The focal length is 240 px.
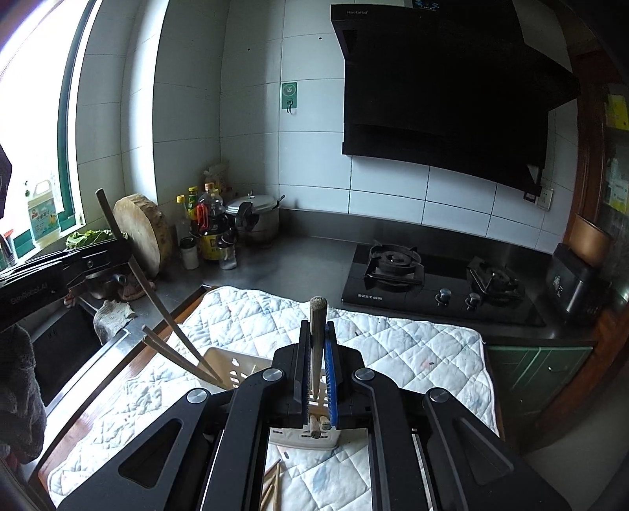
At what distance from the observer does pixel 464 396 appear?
0.353 metres

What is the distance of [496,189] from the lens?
0.782 m

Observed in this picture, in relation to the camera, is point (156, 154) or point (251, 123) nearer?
point (156, 154)

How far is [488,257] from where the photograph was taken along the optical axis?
0.895 m

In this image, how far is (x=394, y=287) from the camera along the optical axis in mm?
748

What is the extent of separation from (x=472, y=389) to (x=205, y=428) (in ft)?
1.645

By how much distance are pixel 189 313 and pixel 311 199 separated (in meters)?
0.719

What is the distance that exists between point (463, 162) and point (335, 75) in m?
0.624

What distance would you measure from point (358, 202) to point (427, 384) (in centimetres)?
79.5

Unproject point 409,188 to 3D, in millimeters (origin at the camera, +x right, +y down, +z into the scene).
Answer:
(397, -329, 914)

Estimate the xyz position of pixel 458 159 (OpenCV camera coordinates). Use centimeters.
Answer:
(55.2, -41.1, 73.5)

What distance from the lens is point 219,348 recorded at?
0.964 feet

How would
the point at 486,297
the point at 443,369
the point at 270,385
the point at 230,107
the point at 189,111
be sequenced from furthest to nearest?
the point at 230,107, the point at 189,111, the point at 486,297, the point at 443,369, the point at 270,385

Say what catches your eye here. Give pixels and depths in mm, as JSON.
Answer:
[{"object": "gas hob", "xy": [436, 283], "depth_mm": 772}, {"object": "quilted mat", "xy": [413, 354], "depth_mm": 464}, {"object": "white utensil caddy", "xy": [228, 364], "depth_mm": 303}]

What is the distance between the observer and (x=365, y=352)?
476 millimetres

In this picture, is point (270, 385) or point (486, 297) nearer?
point (270, 385)

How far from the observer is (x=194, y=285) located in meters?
0.713

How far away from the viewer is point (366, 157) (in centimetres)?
90.5
